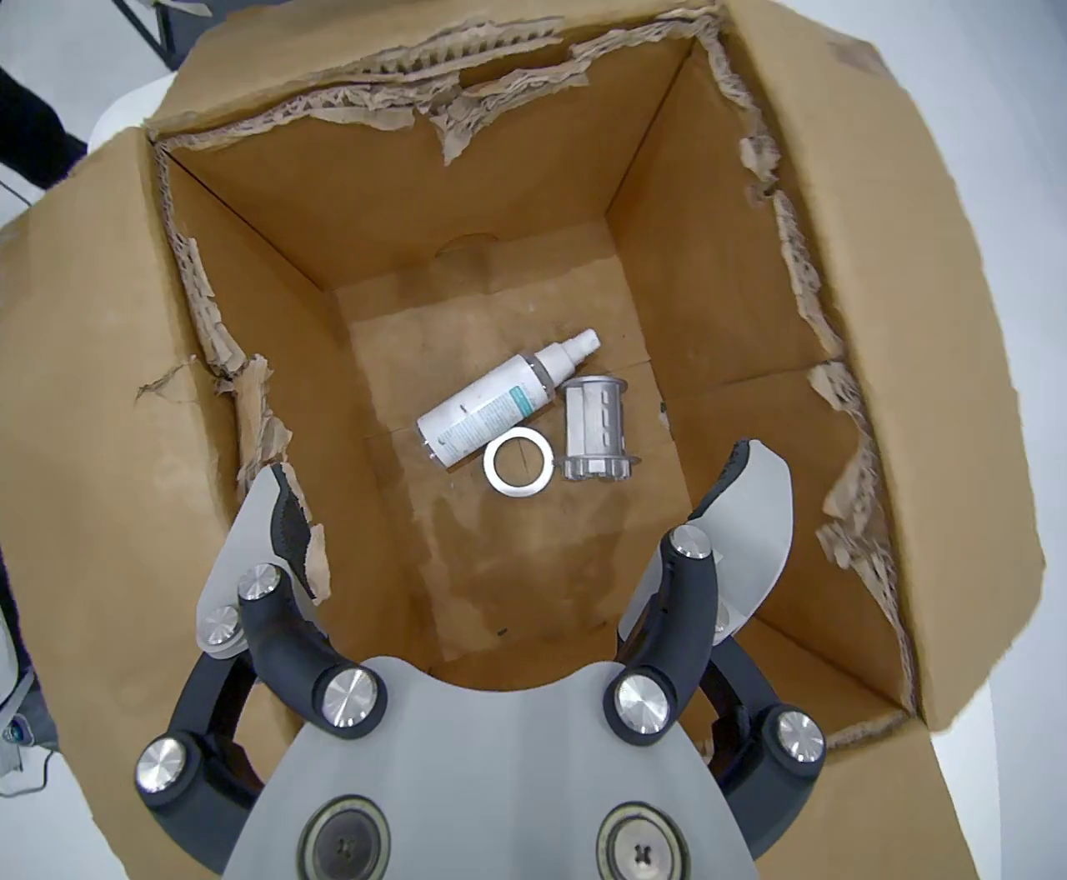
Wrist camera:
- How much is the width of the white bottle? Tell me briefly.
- Probably around 3.9cm.
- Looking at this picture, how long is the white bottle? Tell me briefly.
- I make the white bottle about 13.9cm.
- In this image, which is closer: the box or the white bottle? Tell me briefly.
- Should be the box.
